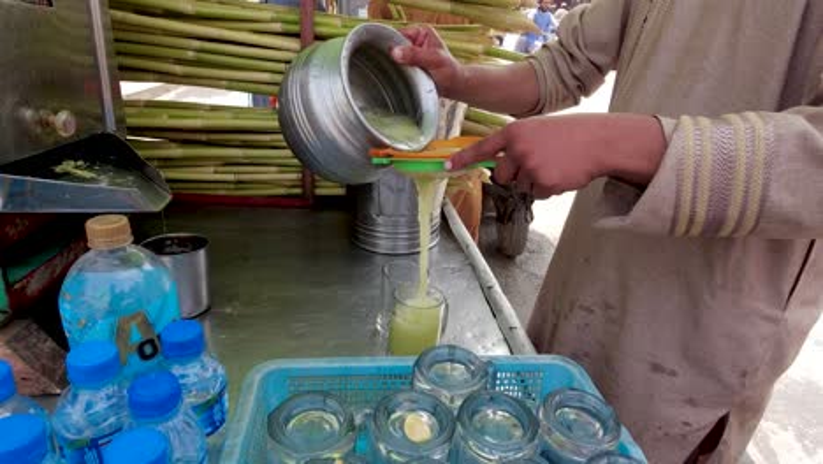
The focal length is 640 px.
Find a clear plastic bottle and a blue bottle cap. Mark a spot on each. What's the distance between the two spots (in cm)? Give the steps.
Clear plastic bottle: at (118, 294), depth ≈ 69.2 cm
Blue bottle cap: at (92, 364), depth ≈ 51.2 cm
Difference in the image plane ≈ 7.3 cm
Depth difference = 69.2 - 51.2 = 18.0 cm
Distance = √(difference in the image plane² + depth difference²) = √(7.3² + 18.0²) = 19.4 cm
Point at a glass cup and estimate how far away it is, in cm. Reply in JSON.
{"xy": [387, 290], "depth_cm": 91.2}
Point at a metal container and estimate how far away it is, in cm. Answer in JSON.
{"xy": [345, 101], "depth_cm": 77.6}
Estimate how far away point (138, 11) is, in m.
1.208
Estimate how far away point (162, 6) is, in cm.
119.3
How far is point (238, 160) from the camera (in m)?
1.318
